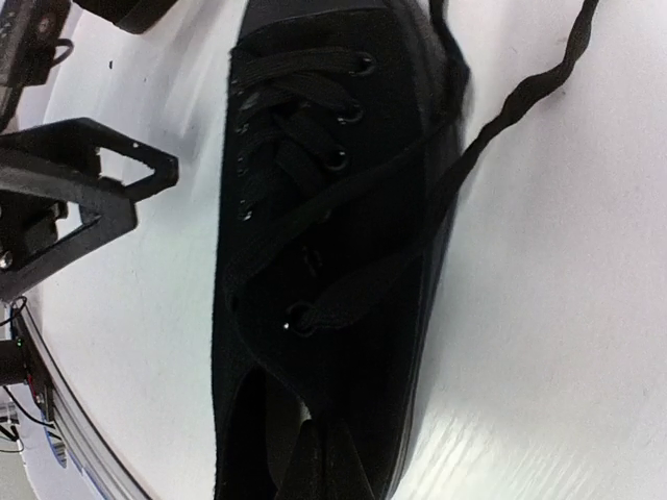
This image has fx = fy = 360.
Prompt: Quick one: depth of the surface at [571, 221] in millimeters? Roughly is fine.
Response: 105 mm

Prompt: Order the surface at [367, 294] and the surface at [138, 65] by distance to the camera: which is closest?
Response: the surface at [367, 294]

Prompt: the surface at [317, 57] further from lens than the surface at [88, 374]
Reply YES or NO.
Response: NO

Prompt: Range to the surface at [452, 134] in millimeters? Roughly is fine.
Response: 124 mm

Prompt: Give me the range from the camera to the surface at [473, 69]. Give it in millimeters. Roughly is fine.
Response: 123 mm

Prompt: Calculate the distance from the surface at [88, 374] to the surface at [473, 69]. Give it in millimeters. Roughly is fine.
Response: 386 mm

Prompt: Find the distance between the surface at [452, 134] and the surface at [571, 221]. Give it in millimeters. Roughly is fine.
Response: 54 mm

